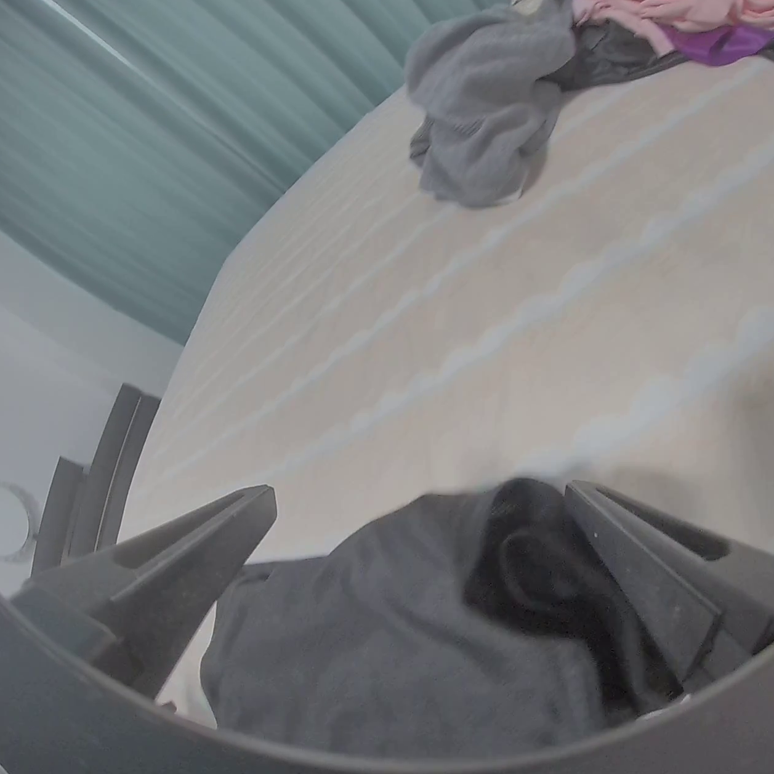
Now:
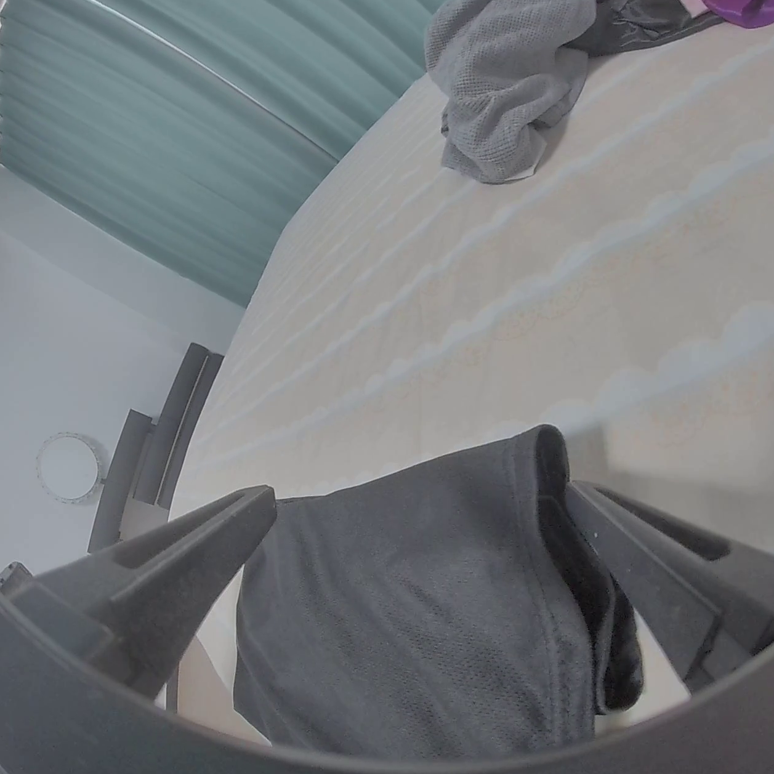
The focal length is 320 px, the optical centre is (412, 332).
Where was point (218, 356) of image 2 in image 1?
[153, 399]
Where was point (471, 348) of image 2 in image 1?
[481, 372]
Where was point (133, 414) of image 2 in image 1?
[63, 462]
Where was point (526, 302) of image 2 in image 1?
[536, 320]
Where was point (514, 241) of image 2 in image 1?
[511, 262]
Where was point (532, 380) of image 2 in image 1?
[560, 398]
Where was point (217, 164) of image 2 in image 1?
[158, 190]
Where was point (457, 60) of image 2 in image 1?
[444, 82]
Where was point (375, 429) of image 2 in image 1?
[372, 469]
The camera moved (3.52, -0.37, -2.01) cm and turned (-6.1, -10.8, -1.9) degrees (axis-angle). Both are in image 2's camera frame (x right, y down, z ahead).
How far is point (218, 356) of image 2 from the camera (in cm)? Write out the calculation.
Match in image 1: (153, 399)
Lens distortion: too large to triangulate
Depth by eye ≈ 224.1 cm
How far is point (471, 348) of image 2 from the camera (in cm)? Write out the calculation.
Match in image 1: (481, 372)
Lens distortion: small
Corrected for the turn = (481, 372) rotated by (6.1, 10.8, 1.9) degrees = (546, 342)
Parallax in x = 546 - 471 = 75 px
Pixels from centre = 546 - 412 = 134 px
Depth = (focal length · move right - pixels from centre · move ahead) / parallax = (320 · 3.52 - 134 · (-2.01)) / 75 = (1126.4 - (-269.34)) / 75 = 1395.74 / 75 = 18.6 cm
